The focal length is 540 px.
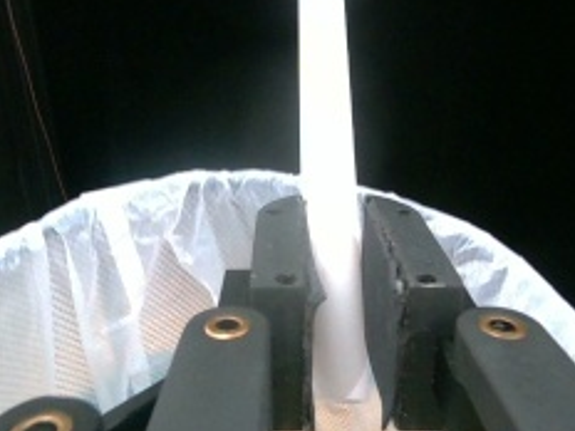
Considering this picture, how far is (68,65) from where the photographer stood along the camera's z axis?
4.680 ft

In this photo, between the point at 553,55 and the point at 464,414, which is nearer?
the point at 464,414

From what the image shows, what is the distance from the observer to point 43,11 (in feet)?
4.448

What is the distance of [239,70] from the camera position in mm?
1283

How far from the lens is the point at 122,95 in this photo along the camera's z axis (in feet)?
4.764

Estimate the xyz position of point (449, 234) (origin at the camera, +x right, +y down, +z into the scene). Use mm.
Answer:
(74, 8, 247)

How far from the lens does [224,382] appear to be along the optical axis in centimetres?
6.1

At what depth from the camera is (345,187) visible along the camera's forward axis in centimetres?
10.7

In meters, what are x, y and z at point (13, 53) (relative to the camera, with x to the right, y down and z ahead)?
(-0.685, -0.406, 1.328)

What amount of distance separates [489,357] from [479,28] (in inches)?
41.86

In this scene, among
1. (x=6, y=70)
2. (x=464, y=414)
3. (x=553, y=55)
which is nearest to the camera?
(x=464, y=414)

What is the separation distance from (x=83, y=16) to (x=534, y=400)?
1.526 metres

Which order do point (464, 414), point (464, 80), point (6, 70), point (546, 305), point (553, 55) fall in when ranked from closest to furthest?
1. point (464, 414)
2. point (546, 305)
3. point (553, 55)
4. point (464, 80)
5. point (6, 70)

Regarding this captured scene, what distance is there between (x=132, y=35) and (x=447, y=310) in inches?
55.85

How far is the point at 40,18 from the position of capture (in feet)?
4.478

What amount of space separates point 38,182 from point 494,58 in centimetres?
123.8

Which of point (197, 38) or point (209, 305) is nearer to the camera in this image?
point (209, 305)

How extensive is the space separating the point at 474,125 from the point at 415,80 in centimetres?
15.2

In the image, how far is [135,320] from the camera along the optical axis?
283 mm

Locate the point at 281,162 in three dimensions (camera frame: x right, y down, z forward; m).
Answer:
(-0.016, -0.135, 1.361)

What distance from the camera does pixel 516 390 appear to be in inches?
2.40

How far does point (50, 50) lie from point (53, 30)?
0.054 meters

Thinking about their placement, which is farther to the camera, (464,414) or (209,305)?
(209,305)
